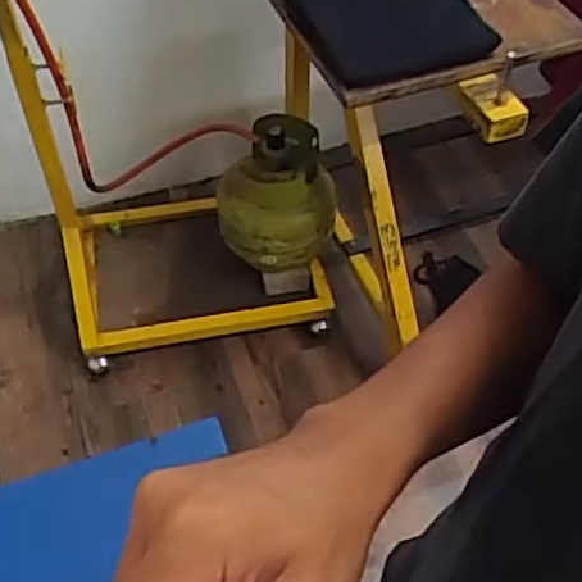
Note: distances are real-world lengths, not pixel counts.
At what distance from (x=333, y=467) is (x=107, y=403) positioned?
4.975ft

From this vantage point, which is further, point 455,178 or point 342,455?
point 455,178

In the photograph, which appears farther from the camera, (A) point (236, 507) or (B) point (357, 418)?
(B) point (357, 418)

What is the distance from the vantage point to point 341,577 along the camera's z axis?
266mm

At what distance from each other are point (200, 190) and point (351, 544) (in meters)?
1.912

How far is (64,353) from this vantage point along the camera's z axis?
75.20 inches

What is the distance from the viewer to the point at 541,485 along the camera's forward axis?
1.197 feet

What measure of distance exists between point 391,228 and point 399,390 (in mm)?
1250

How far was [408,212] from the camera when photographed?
77.86 inches

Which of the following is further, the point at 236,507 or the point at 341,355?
the point at 341,355

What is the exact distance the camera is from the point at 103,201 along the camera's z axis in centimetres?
205.6

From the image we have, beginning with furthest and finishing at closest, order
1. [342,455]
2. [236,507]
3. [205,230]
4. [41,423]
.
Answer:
[205,230]
[41,423]
[342,455]
[236,507]

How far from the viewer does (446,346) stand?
379 mm

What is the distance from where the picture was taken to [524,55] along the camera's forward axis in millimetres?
1148

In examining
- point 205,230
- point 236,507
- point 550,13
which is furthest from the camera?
point 205,230

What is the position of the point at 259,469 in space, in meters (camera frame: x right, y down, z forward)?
(-0.011, 0.063, 0.284)

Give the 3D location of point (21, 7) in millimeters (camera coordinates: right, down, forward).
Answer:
(-433, -456, 1281)

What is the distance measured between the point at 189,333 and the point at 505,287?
1.412m

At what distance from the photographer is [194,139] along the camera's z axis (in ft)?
6.057

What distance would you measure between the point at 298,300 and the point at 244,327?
5.45 inches

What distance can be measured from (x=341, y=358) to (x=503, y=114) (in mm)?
760

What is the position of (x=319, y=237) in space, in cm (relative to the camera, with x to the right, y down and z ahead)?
(6.3, -11.5, 172.8)

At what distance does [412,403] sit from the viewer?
1.106 ft
